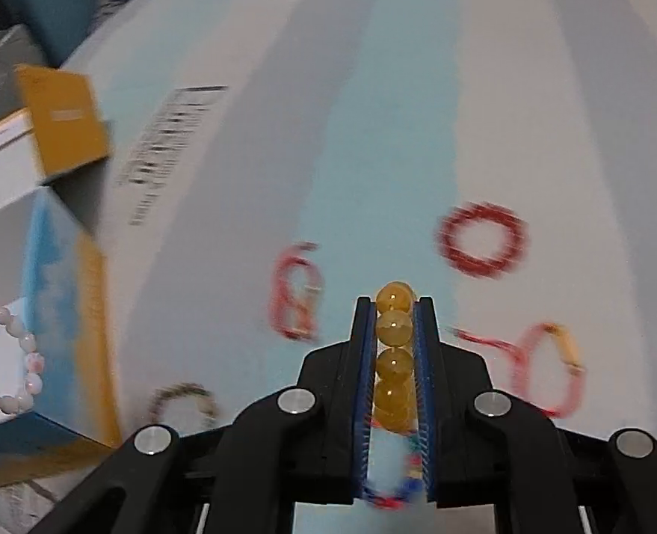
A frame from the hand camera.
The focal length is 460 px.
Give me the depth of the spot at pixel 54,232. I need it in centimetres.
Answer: Around 38.4 centimetres
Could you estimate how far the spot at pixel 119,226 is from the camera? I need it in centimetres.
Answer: Around 50.2 centimetres
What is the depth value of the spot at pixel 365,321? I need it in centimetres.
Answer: Around 11.3 centimetres
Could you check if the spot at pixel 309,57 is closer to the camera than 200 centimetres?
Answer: Yes
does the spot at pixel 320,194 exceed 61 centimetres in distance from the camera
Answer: No
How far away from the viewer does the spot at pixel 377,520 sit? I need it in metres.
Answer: Around 0.287 metres
